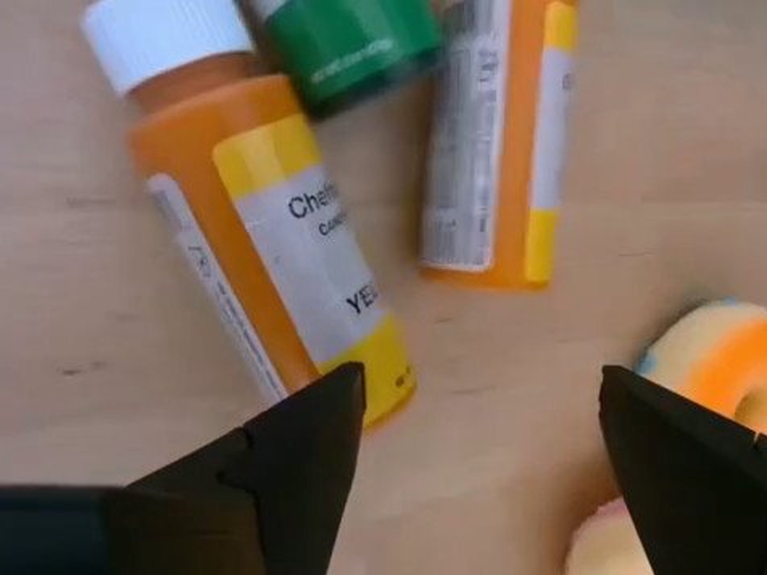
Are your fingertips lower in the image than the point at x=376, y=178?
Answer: yes
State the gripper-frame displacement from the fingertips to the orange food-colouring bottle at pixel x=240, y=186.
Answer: 4.5 cm left / 4.2 cm up / 0.1 cm forward
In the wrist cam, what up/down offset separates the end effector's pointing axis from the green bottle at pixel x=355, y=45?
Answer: 6.7 cm up
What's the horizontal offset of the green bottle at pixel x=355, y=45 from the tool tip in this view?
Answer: 2.5 cm left
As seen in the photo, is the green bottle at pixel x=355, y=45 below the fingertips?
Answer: no
